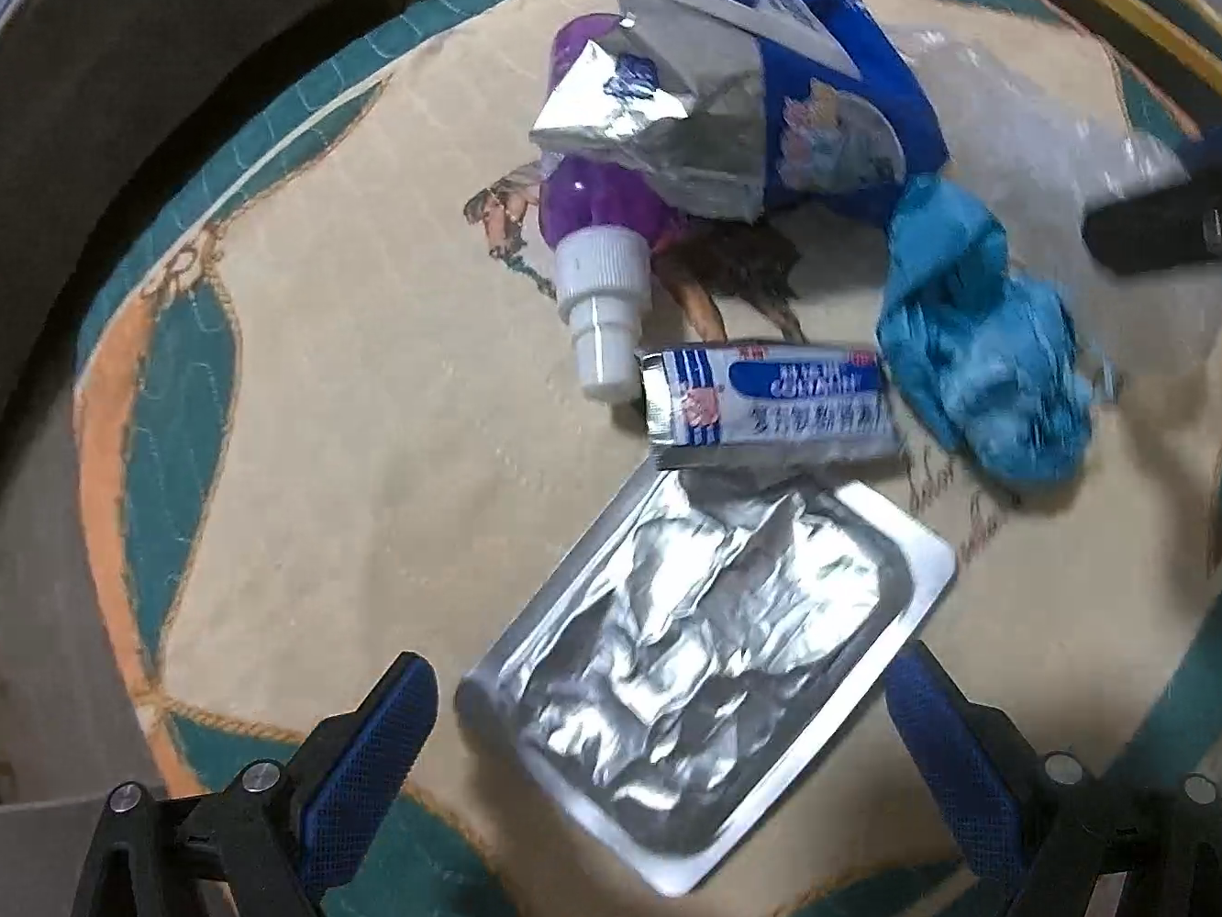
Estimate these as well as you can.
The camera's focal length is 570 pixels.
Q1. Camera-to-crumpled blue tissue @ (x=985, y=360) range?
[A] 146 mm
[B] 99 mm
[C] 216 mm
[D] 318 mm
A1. B

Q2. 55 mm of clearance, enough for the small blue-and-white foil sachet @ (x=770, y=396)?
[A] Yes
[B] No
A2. A

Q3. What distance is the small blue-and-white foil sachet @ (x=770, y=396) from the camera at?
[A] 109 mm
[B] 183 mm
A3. A

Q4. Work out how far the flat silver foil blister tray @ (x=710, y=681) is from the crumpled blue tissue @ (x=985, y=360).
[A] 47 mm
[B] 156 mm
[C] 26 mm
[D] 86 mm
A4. D

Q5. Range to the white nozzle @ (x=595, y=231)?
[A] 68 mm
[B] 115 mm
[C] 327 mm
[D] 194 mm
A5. B

